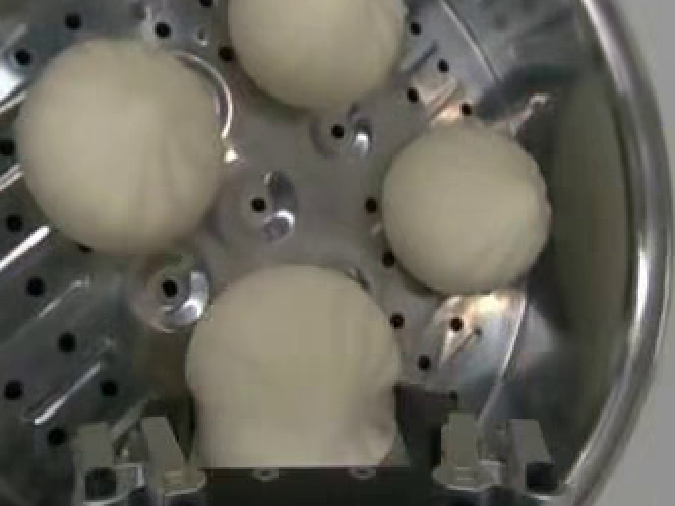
1. How far does pixel (545, 68) lie from the point of view of this shot? [centimetres] A rough figure will do. Format: JSON
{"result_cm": 31}
2. How far does pixel (39, 395) lie from the point of view of this shot? [centimetres] A rough figure will do. Format: JSON
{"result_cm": 23}
3. How far does pixel (633, 200) lie from the point of view of this shot? [centimetres] A rough figure will do. Format: JSON
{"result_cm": 28}
4. How far does pixel (533, 157) lie from the point of view of this shot? [centimetres] A rough figure will do. Format: JSON
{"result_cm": 32}
